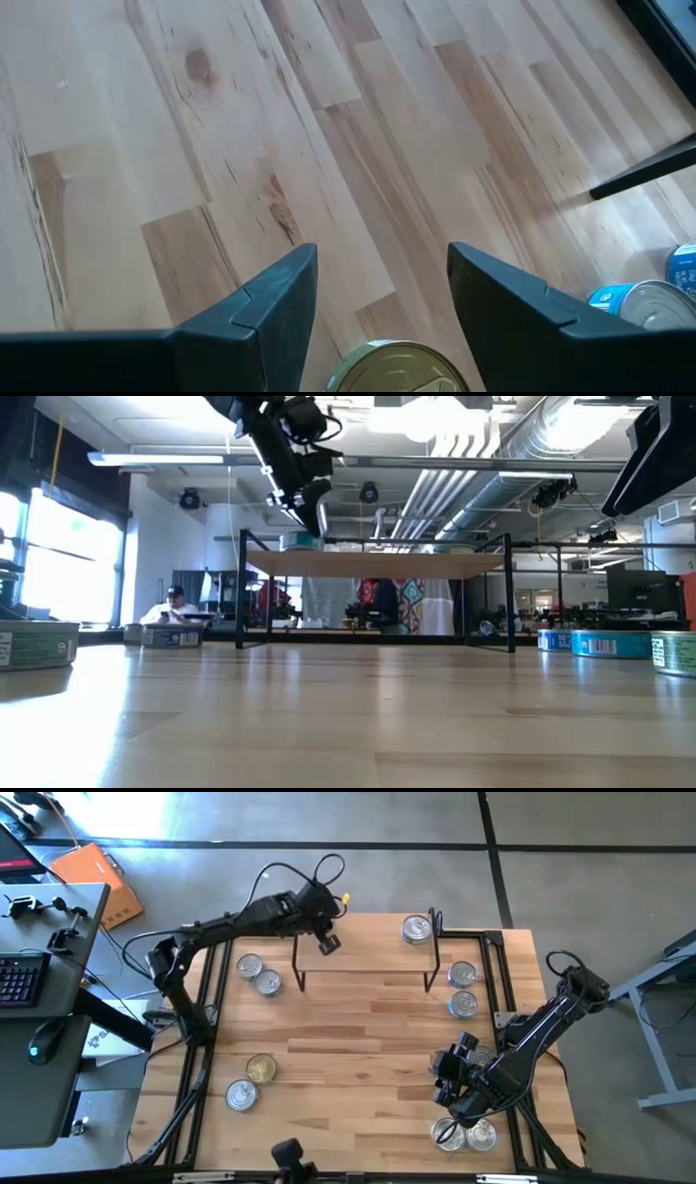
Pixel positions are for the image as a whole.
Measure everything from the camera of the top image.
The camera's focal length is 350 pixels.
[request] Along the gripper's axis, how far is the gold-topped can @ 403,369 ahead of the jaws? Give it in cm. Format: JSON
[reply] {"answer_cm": 5.1}
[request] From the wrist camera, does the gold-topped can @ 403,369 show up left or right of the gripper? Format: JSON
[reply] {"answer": "right"}
